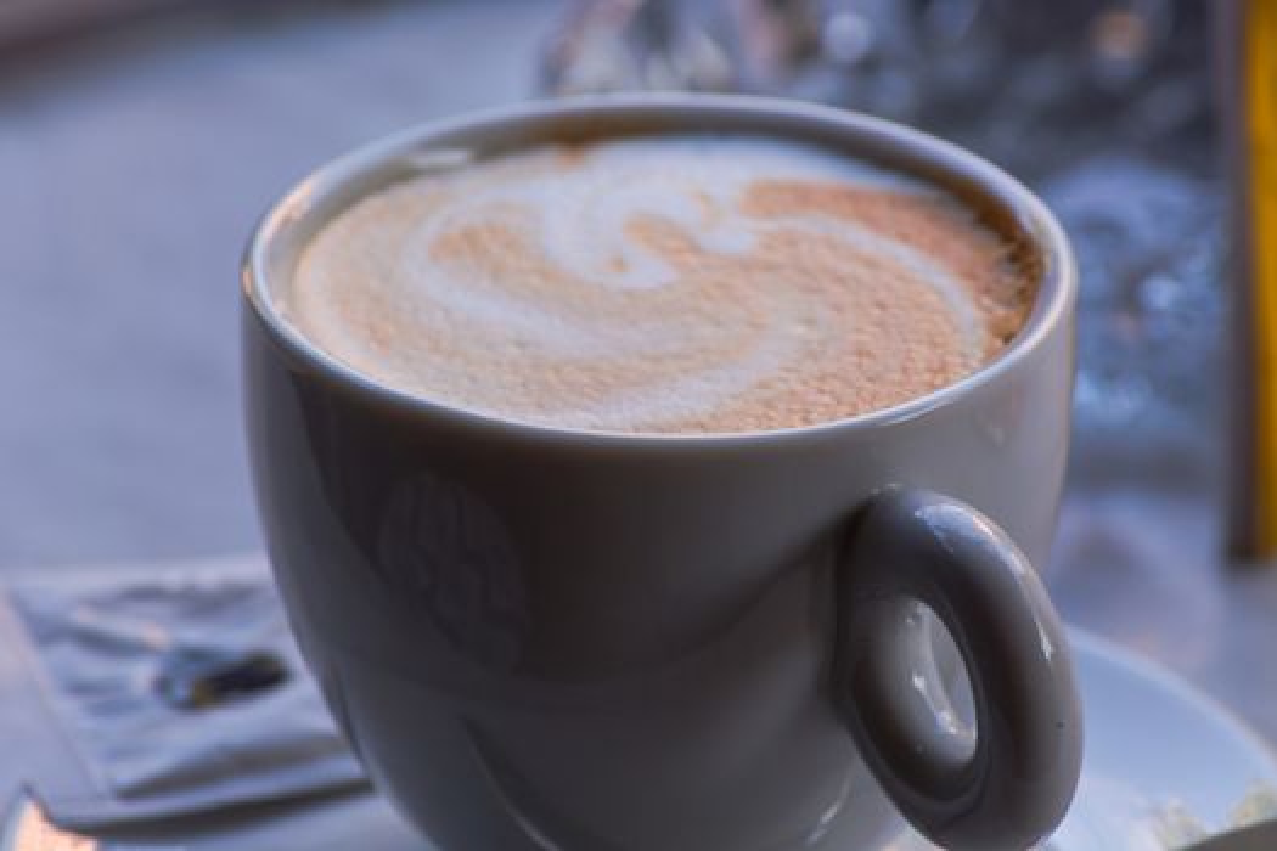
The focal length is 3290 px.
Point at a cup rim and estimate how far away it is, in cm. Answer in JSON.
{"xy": [650, 108], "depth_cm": 38.1}
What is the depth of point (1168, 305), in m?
0.47
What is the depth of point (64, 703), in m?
0.38
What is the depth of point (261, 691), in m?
0.38
